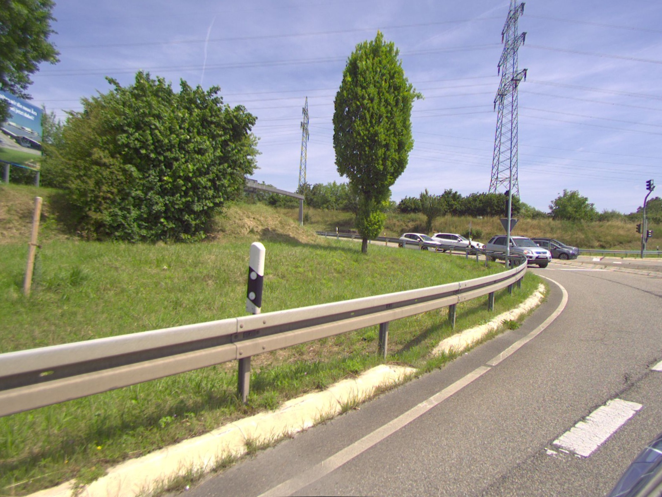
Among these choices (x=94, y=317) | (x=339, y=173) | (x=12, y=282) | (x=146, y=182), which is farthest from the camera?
(x=339, y=173)

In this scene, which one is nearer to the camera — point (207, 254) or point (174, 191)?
point (207, 254)

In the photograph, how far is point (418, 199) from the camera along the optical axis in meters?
69.2

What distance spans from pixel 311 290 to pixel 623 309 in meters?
6.99

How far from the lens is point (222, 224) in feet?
53.5

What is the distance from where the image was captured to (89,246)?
10883 millimetres

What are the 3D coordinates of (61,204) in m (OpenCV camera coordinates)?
(-8.81, -1.38, 13.37)

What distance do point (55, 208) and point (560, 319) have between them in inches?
567

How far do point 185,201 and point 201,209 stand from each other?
1331 mm

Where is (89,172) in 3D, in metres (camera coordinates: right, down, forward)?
(-6.98, -2.10, 11.81)

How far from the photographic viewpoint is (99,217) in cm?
1181

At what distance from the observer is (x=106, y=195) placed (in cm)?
1188

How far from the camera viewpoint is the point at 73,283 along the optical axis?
6.96 metres

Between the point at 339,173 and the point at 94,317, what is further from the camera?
the point at 339,173

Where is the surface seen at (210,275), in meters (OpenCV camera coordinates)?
(-2.66, 0.57, 9.05)

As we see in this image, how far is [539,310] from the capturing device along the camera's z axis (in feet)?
29.4

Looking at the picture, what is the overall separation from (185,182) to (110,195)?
2.19 metres

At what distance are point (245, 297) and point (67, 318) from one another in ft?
10.1

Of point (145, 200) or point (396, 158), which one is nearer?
point (145, 200)

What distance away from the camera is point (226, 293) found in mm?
8224

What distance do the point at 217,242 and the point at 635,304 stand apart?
12541 millimetres

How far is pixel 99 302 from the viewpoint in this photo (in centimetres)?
660

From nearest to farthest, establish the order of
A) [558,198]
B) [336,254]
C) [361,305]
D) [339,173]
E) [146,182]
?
[361,305] → [146,182] → [336,254] → [339,173] → [558,198]
